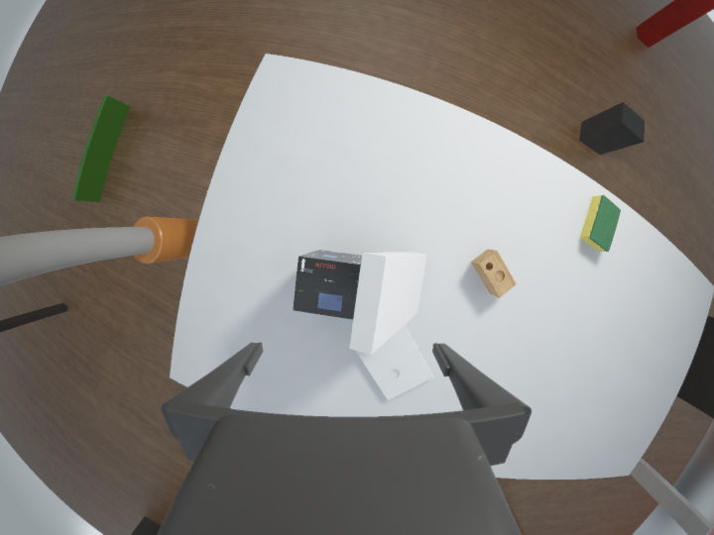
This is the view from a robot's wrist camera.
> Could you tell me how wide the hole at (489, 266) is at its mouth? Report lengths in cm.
1.3
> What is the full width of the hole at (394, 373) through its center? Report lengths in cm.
1.9
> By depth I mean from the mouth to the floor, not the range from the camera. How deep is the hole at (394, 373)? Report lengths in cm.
0.4
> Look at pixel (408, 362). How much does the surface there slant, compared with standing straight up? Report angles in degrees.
90
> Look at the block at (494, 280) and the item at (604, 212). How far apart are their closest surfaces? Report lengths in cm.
18.5
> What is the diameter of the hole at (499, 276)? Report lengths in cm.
1.9
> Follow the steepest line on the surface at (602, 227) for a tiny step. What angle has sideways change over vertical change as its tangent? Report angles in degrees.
90
